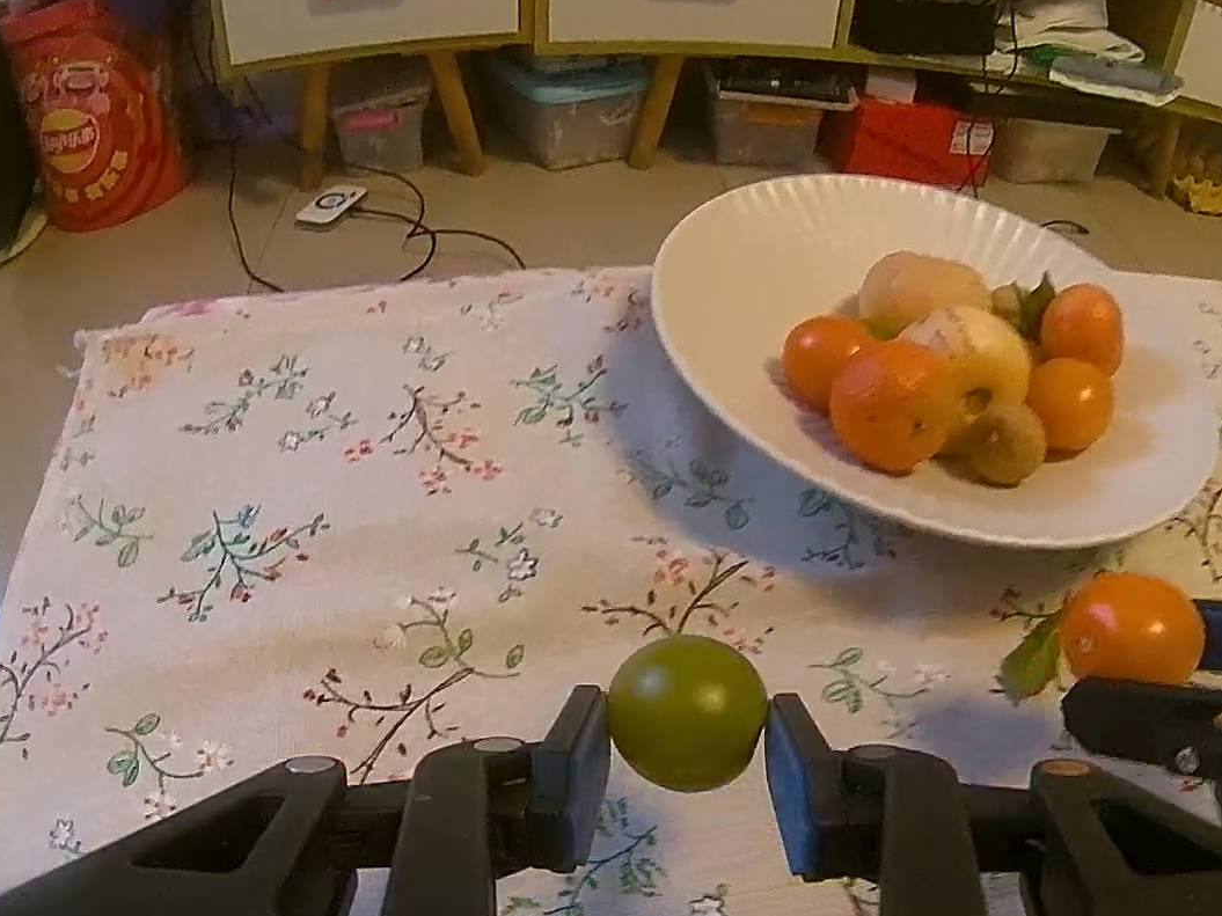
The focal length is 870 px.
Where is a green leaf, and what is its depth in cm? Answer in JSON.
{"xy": [1030, 668], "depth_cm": 24.3}
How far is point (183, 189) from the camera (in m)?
1.026
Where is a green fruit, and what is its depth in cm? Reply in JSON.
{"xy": [688, 704], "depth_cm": 14.4}
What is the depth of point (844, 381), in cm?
24.6
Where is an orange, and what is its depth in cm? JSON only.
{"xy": [894, 412], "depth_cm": 24.0}
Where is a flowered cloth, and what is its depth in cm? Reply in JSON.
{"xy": [366, 527], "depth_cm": 24.9}
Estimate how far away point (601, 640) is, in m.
0.239
